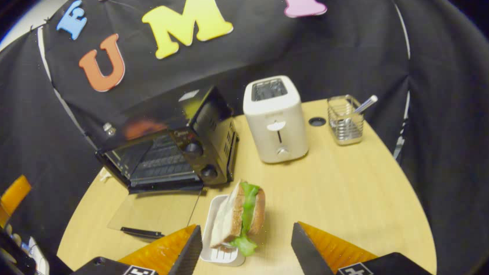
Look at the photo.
<question>Reading the photo as a north-up map, which of the white toaster or the sandwich would you reach first when walking in from its northern edge? Return JSON.</question>
<answer>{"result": "the white toaster"}</answer>
<question>Assuming the white toaster and the sandwich were identical in real size, which would cover fewer pixels, the white toaster or the sandwich? Return JSON.</question>
<answer>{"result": "the white toaster"}</answer>
<question>If this photo were turned upside down, which would then appear lower in it: the white toaster or the sandwich? Return JSON.</question>
<answer>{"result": "the white toaster"}</answer>
<question>If this scene were split into depth-ordered layers for compositing, would the layer for the white toaster sit above the layer for the sandwich? Return JSON.</question>
<answer>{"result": "no"}</answer>
